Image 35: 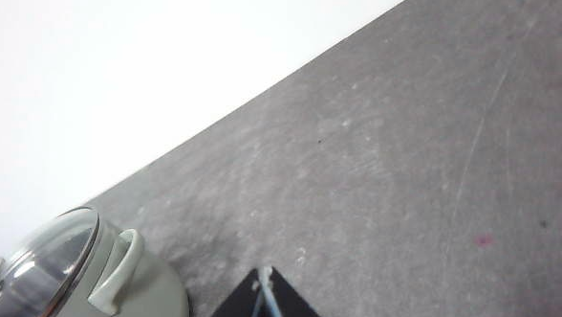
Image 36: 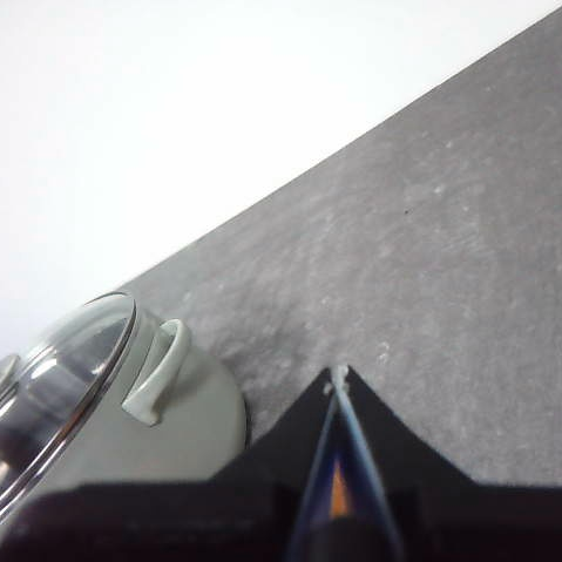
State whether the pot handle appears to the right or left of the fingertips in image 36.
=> left
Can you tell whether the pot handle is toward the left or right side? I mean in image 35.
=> left
